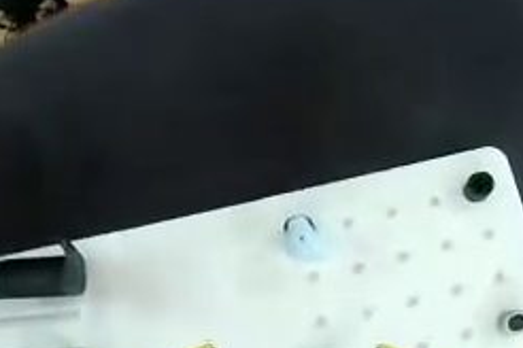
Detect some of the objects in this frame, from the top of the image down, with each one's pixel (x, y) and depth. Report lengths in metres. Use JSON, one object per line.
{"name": "small black cylinder", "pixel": [479, 185], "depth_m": 0.188}
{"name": "light blue round part", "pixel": [302, 238], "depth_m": 0.191}

